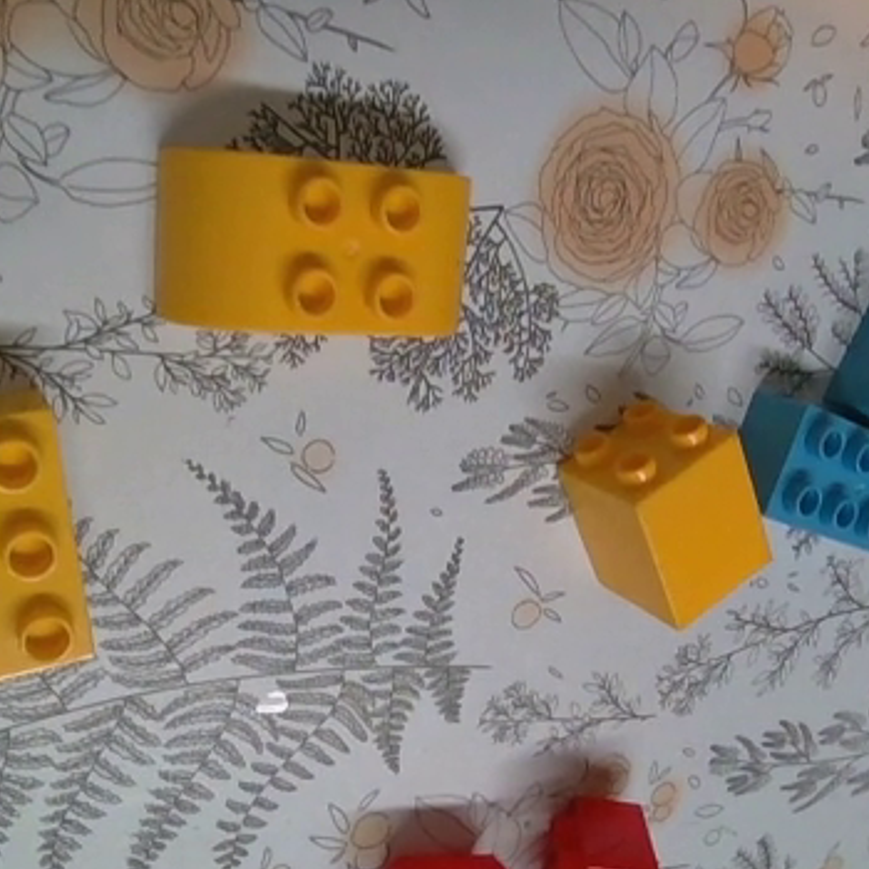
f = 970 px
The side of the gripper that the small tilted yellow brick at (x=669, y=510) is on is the right.
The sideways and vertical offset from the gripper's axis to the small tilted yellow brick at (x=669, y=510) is 2.0 inches to the right and 1.3 inches down.
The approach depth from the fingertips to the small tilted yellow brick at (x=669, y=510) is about 4.8 inches.
